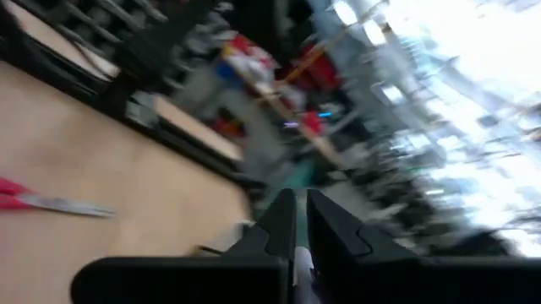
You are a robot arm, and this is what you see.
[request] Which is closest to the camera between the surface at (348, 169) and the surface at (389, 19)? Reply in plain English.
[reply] Should be the surface at (348, 169).
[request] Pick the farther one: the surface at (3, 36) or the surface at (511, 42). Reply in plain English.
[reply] The surface at (511, 42) is the farther one.
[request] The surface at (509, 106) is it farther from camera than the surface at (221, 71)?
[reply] Yes.
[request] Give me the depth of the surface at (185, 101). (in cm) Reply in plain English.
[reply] About 277 centimetres.
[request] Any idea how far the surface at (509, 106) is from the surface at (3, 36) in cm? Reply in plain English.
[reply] Close to 461 centimetres.
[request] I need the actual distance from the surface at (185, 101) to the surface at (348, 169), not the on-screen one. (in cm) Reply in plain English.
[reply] It comes to 202 centimetres.
